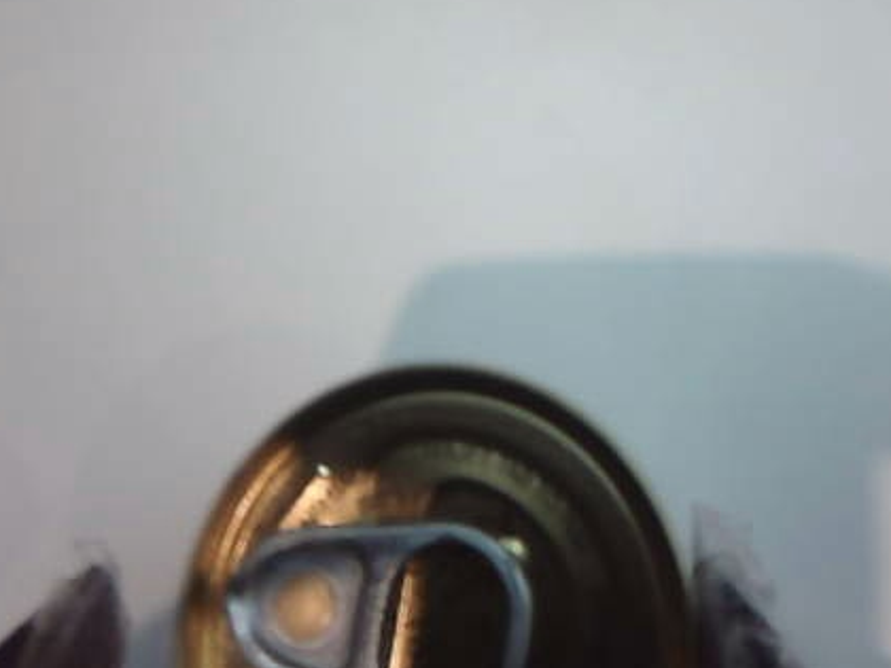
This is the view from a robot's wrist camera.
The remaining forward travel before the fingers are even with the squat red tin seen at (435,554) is 0.006 m.
